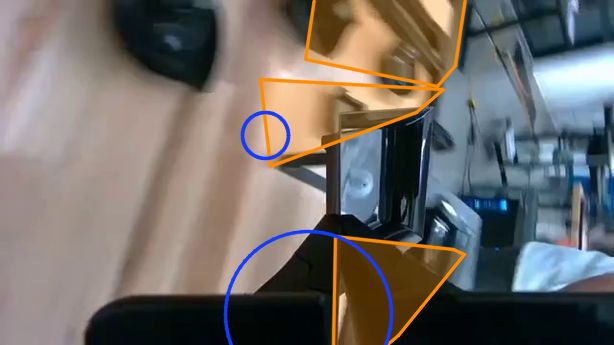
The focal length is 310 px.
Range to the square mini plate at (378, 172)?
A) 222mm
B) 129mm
B
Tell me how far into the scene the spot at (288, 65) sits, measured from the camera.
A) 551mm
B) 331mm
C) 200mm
B
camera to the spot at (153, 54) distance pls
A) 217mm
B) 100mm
A
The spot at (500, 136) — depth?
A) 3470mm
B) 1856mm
A
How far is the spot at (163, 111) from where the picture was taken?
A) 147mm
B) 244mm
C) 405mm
B
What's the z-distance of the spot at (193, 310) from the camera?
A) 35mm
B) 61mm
A
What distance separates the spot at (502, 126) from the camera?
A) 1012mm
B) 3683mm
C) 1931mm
B
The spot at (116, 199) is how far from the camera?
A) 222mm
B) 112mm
A
